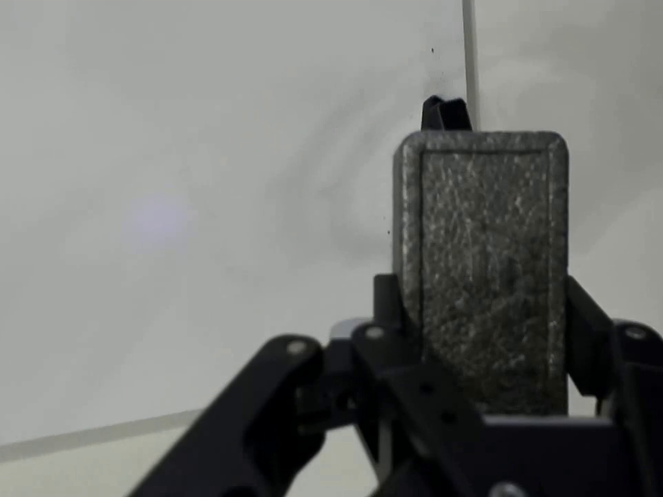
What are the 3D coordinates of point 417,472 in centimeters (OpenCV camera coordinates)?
(1.4, 3.7, 8.3)

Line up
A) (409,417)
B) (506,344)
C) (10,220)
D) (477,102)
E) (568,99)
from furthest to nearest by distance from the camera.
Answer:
(568,99) > (477,102) > (10,220) > (506,344) > (409,417)

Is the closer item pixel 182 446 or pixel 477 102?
pixel 182 446

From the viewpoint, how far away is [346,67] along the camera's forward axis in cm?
33.2

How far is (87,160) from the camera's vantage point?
0.795 feet

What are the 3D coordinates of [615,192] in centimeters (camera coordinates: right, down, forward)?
(34.9, -6.9, 59.4)

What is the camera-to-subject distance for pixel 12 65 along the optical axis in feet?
0.749

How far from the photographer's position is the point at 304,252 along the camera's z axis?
0.304 m

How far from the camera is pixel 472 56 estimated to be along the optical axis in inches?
17.98

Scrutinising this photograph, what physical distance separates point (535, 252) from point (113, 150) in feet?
0.653

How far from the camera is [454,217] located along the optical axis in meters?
0.142

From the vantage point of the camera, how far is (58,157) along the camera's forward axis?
236 mm

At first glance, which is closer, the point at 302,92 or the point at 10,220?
the point at 10,220

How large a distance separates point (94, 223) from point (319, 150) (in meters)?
0.133

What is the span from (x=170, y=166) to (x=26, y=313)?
0.091 meters

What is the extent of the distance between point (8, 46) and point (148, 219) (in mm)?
90

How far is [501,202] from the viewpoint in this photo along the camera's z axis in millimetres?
141

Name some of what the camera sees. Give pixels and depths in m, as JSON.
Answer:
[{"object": "dark grey felt block", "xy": [485, 228], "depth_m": 0.141}]
